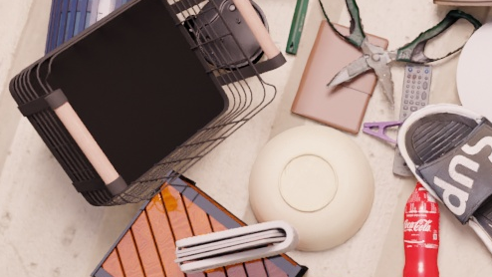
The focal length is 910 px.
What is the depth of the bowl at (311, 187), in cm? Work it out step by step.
Edges: (309, 122), (309, 252)
Actual size ≈ 14.9 cm
Apparent size = 252 − 122 = 130 px
Distance from the camera = focal length × actual size ÷ apparent size = 910 × 14.9 ÷ 130 = 104.3 cm
